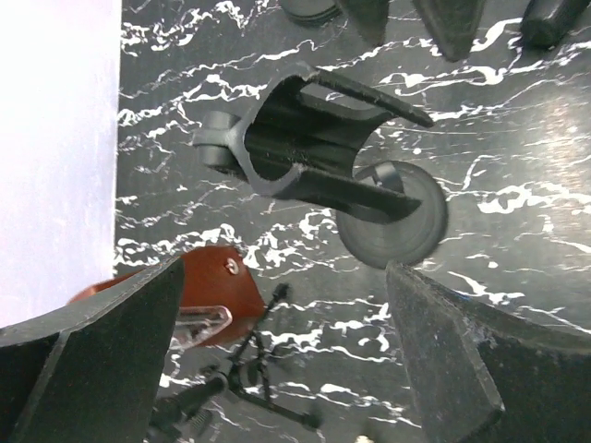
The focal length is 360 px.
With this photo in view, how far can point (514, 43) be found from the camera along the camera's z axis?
0.356m

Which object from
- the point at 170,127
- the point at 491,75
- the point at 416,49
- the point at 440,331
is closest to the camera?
the point at 440,331

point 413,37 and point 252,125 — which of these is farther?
point 413,37

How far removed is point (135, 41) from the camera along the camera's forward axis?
579 mm

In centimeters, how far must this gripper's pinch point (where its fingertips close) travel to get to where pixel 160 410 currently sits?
18.9

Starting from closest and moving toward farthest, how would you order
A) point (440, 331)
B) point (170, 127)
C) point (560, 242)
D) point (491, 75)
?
point (440, 331)
point (560, 242)
point (491, 75)
point (170, 127)

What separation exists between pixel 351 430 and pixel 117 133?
0.535 meters

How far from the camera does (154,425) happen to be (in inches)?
9.90

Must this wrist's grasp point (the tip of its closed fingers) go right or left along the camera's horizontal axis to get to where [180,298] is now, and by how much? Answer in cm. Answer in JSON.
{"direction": "left", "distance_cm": 4.3}

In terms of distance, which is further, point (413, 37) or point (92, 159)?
point (92, 159)

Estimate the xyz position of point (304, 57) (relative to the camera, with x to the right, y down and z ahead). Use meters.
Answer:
(0.020, -0.209, 0.450)

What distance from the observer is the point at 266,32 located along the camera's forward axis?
47.7 cm

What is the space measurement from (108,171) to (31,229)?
0.477 feet

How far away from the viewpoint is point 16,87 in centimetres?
45.0

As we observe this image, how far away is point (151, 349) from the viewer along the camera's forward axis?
11.6cm

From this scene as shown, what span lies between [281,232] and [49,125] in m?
0.348

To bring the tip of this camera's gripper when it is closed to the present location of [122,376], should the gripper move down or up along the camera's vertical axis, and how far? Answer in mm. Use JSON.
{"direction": "down", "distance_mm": 22}

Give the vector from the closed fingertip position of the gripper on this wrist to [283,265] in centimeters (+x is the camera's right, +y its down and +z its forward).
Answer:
(-0.5, 3.1, 28.5)

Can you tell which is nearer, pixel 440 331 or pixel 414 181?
pixel 440 331

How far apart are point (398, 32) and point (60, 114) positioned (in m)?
0.455

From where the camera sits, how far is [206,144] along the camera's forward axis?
0.388 feet

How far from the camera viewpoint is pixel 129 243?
1.770 feet

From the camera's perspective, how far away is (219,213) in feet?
1.571

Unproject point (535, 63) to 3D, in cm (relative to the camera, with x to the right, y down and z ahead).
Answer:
(23.9, -15.7, 34.7)

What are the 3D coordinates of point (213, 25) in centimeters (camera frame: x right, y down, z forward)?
(-10.8, -28.6, 51.6)

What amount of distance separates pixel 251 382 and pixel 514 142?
0.345m

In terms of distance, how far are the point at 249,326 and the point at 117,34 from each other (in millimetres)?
524
